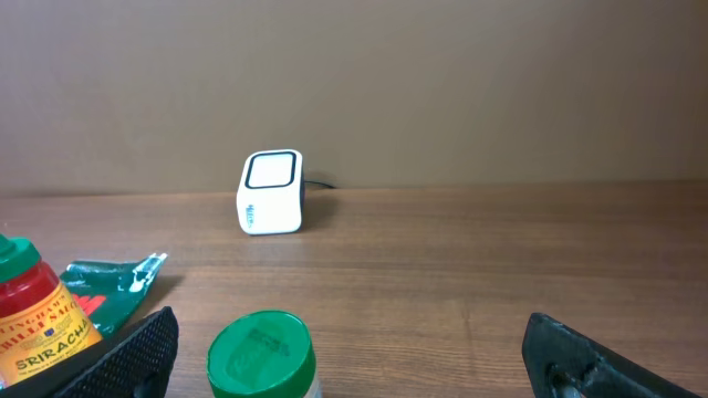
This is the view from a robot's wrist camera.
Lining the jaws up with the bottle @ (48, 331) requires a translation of 0.193 meters to the left and 0.100 meters down.
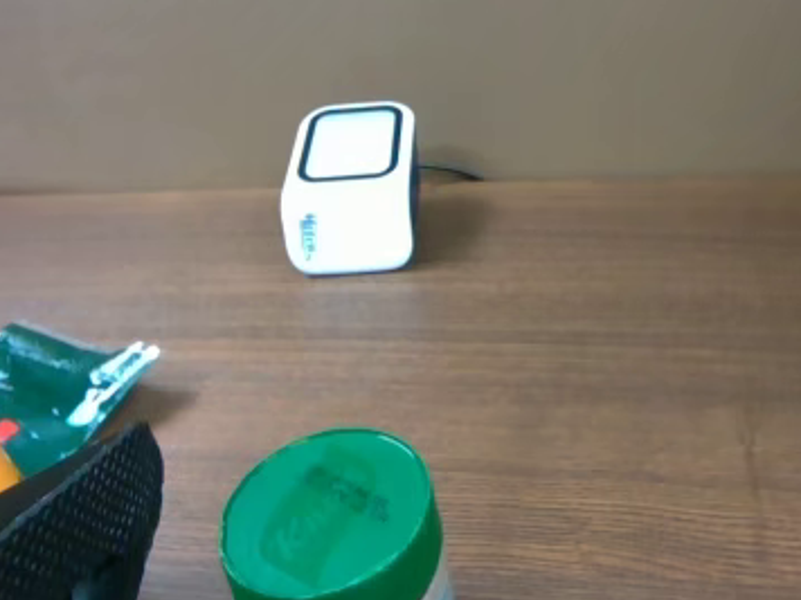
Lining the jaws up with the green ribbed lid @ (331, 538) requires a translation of 0.053 meters to the left and 0.106 meters down.
